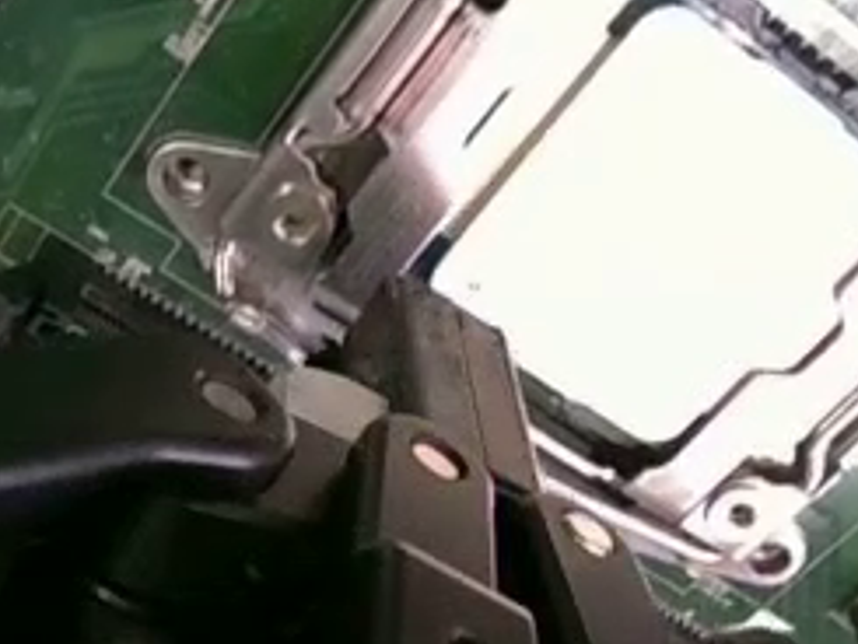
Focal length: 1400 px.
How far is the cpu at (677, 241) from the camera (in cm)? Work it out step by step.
Real span: about 4.3 cm
Edge pixels: (560, 389), (800, 88)
Span in the image = sqrt((800 - 560)^2 + (389 - 88)^2) = 385 px
Depth = focal length * real span / span in the image = 1400 * 4.3 / 385 = 15.6 cm
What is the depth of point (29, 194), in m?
0.165
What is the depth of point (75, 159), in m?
0.162
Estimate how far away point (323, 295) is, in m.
0.164
